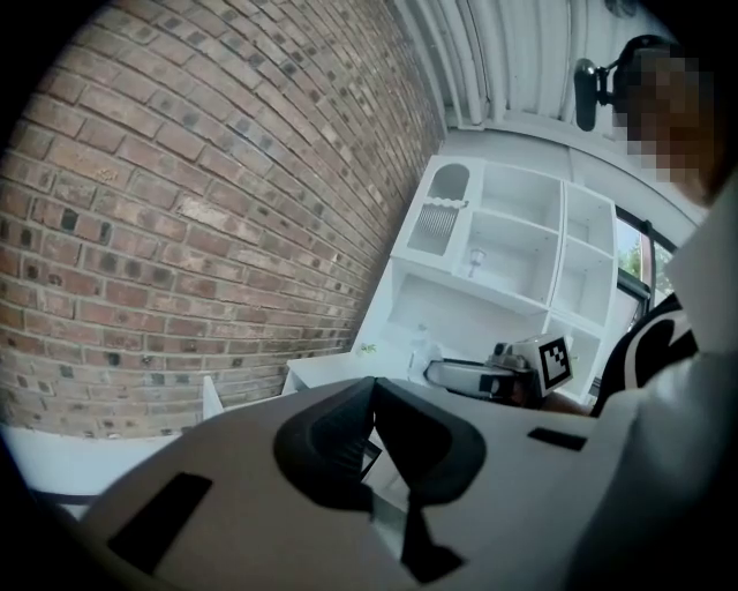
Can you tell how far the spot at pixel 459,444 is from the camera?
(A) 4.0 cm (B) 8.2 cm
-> A
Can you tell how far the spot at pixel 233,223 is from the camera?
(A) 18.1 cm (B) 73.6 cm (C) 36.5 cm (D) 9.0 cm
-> C
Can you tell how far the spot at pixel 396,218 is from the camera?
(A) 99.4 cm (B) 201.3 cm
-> A
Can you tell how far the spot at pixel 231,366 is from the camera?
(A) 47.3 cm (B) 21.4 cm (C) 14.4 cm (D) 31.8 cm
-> A
